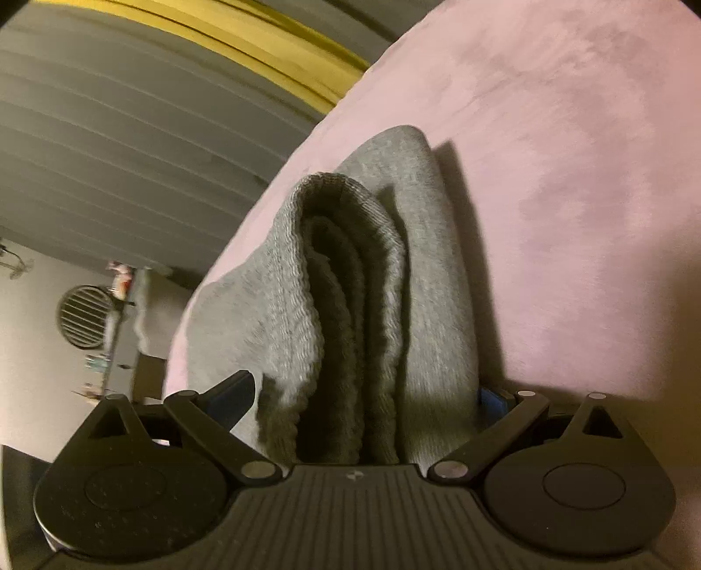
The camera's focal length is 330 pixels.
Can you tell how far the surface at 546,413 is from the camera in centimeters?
7.7 cm

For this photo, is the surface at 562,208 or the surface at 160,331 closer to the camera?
The surface at 562,208

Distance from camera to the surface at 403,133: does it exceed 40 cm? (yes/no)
No

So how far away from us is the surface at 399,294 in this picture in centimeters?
13.5 cm

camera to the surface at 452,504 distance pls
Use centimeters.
4.6 cm

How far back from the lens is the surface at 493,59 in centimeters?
14.2 cm

